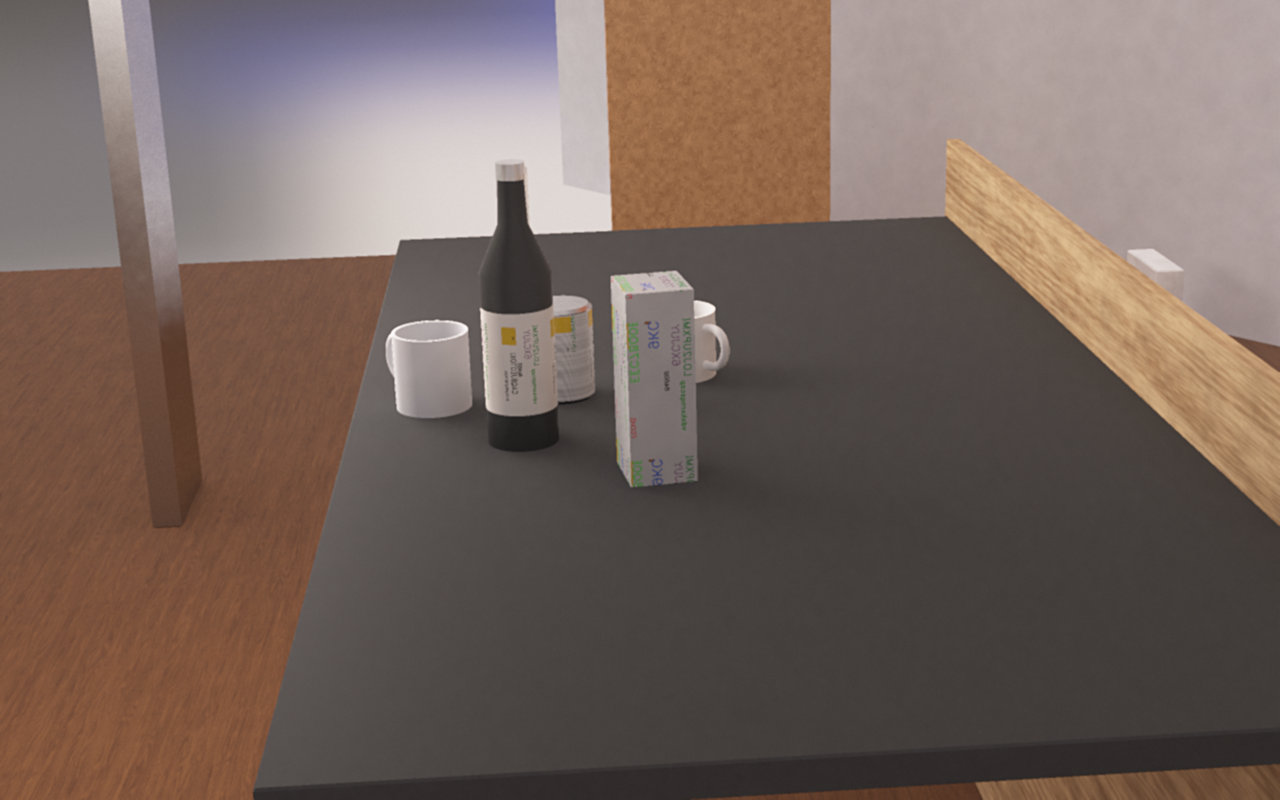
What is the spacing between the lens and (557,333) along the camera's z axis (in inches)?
79.40

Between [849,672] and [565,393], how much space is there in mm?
722

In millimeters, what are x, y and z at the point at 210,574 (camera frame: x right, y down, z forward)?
(-904, 367, 3799)

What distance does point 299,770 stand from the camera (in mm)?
1277

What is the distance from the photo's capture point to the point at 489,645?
146.0 centimetres

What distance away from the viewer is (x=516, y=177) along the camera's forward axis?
1833mm

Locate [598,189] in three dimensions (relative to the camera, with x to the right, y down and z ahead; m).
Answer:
(-0.172, -0.871, 7.469)

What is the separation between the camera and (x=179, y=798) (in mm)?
2931

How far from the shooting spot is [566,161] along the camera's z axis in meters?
7.600

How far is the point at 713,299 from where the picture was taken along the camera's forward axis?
246.4cm

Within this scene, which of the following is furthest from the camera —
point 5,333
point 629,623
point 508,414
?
point 5,333

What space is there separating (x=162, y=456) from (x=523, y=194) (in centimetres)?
237.8

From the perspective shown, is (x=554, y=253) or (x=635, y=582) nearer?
(x=635, y=582)

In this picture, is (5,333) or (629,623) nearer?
(629,623)

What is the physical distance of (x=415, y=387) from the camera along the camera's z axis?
79.00 inches

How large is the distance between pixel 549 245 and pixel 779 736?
1590mm

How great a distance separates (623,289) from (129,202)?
2.358 m
